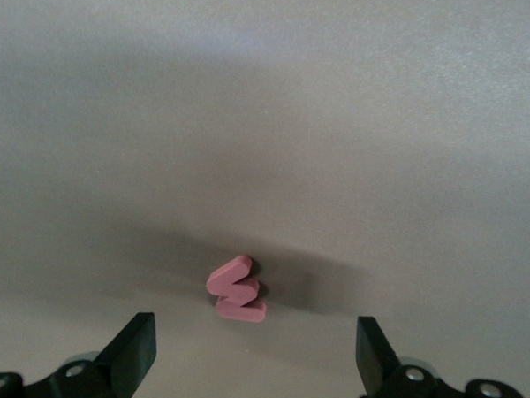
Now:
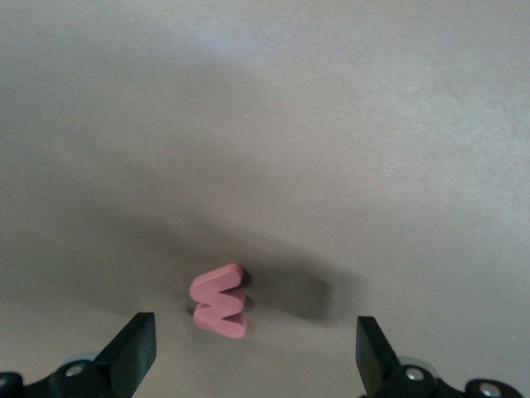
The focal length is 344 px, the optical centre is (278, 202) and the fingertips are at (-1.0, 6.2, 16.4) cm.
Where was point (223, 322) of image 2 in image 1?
[242, 309]
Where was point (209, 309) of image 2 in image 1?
[227, 300]
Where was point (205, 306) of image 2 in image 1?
[223, 297]
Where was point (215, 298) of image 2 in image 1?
[230, 289]
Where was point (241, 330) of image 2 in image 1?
[261, 314]
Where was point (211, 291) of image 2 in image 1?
[225, 283]
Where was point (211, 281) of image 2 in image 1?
[224, 274]
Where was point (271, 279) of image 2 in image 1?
[281, 267]
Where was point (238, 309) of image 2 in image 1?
[253, 296]
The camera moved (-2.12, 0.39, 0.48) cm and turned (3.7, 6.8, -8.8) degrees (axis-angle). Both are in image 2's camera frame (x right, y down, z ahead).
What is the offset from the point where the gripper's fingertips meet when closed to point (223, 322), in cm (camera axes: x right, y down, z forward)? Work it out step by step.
Same point in image 1: (242, 309)
Lens distortion: small
With the camera's turn undone = (242, 309) rotated by (-3.7, -6.8, 8.8) degrees = (180, 326)
Shift in x = 180 - 223 = -43 px
Pixels from centre = 180 - 278 = -98 px
Depth = (focal length * move right - pixels from centre * move ahead) / shift = (344 * (-2.12) - (-98) * 0.48) / (-43) = (-729.28 - (-47.04)) / (-43) = -682.24 / (-43) = 15.9 cm
Right of the camera = (x - centre x) * depth / focal length = (223 - 278) * 15.9 / 344 = -2.5 cm
Down from the camera = (y - centre y) * depth / focal length = (322 - 202) * 15.9 / 344 = 5.5 cm
Offset = (right, down, depth) - fingertips = (-2.5, 5.5, 15.9) - (-1.0, 6.2, 16.4) = (-1.5, -0.7, -0.5) cm
Would closing now pinch that exact spot? yes
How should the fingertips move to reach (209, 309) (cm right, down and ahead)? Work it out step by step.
Same point in image 1: (227, 300)
Lens distortion: small
With the camera's turn undone = (227, 300) rotated by (-3.7, -6.8, 8.8) degrees = (166, 315)
Shift in x = 166 - 209 = -43 px
Pixels from centre = 166 - 278 = -112 px
Depth = (focal length * move right - pixels from centre * move ahead) / shift = (344 * (-2.12) - (-112) * 0.48) / (-43) = (-729.28 - (-53.76)) / (-43) = -675.52 / (-43) = 15.7 cm
Right of the camera = (x - centre x) * depth / focal length = (209 - 278) * 15.7 / 344 = -3.1 cm
Down from the camera = (y - centre y) * depth / focal length = (309 - 202) * 15.7 / 344 = 4.9 cm
Offset = (right, down, depth) - fingertips = (-3.1, 4.9, 15.7) - (-1.0, 6.2, 16.4) = (-2.1, -1.3, -0.7) cm
Would closing now pinch that exact spot? maybe
